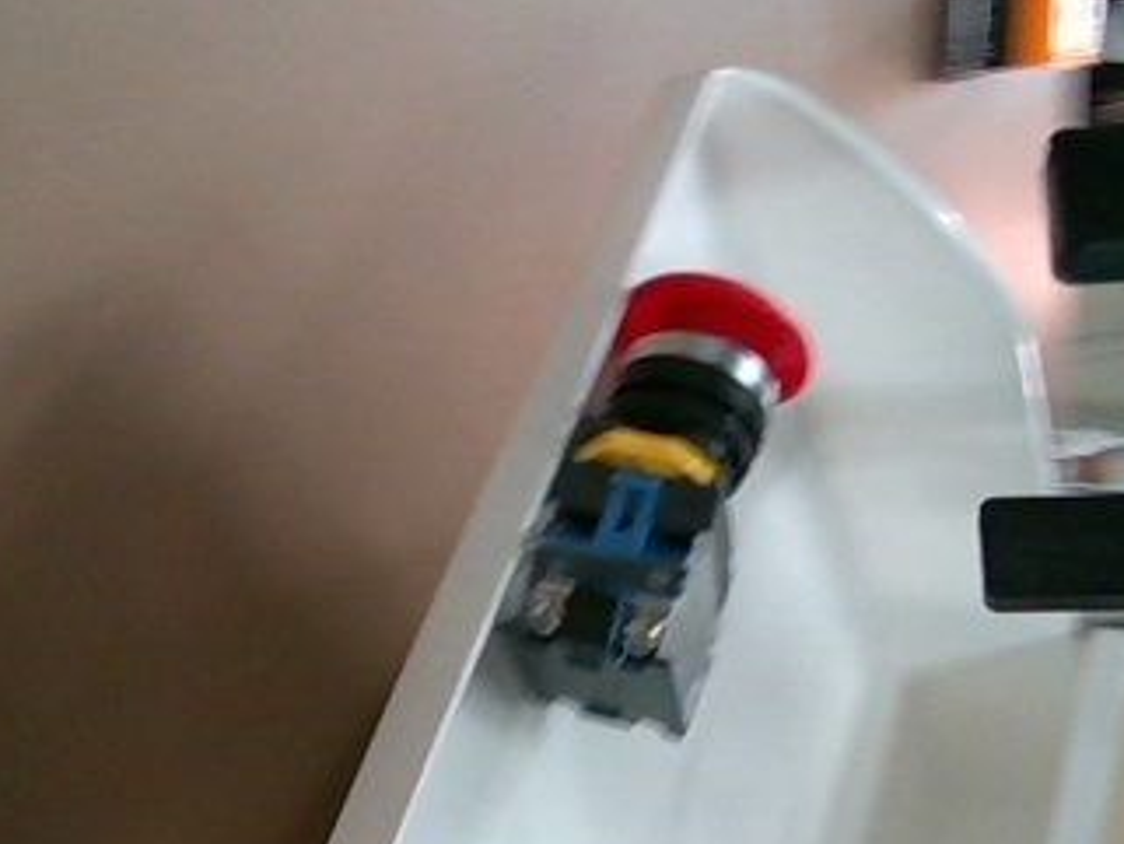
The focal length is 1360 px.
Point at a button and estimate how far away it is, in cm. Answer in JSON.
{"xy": [646, 527], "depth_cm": 25.3}
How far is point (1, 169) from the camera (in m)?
0.309
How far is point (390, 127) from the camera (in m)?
0.427
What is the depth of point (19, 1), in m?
0.307
